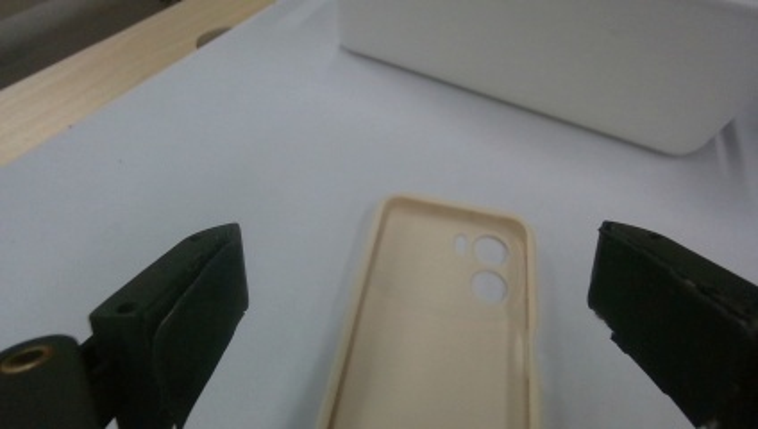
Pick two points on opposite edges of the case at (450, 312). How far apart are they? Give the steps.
Real size ≈ 8.4 cm
Edge pixels: (351, 312), (535, 312)
Size in pixels = 535 - 351 = 184 px
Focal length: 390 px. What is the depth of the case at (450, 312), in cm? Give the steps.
Distance from the camera = focal length · real size / size in pixels = 390 · 8.4 / 184 = 17.8 cm
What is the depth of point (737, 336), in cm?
6.1
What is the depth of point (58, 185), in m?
0.20
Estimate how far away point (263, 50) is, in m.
0.29
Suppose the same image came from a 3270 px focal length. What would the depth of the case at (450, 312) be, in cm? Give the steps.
Distance from the camera = focal length · real size / size in pixels = 3270 · 8.4 / 184 = 149.3 cm
